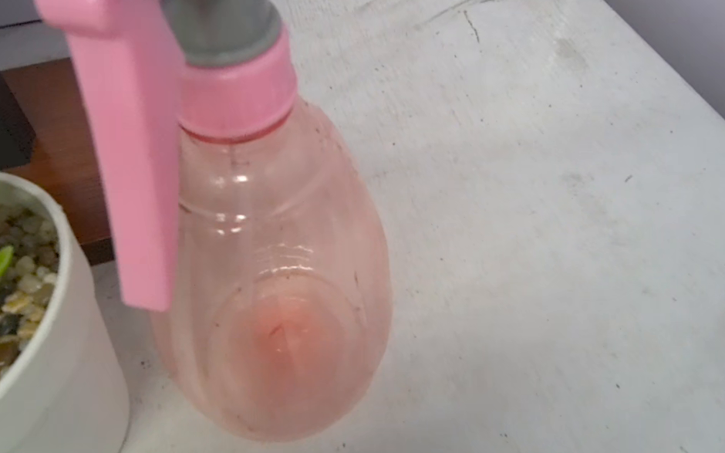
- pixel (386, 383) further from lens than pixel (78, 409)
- yes
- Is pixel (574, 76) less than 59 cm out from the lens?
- yes
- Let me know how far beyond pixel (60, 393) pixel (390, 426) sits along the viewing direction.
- 7 cm
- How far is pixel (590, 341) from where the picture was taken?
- 23 cm
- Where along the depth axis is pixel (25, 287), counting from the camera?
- 14 cm
